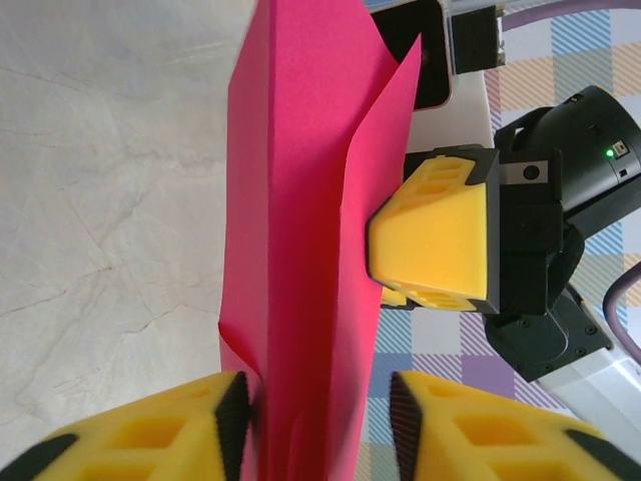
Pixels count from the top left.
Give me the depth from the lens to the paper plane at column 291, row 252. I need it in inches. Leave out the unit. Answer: 3.4
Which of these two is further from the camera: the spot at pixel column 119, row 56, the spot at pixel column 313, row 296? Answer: spot at pixel column 119, row 56
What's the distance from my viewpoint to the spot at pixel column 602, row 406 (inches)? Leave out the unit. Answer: 10.5
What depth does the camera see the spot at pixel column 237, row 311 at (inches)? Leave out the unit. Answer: 4.2
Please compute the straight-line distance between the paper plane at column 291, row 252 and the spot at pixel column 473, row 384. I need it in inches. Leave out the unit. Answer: 28.0
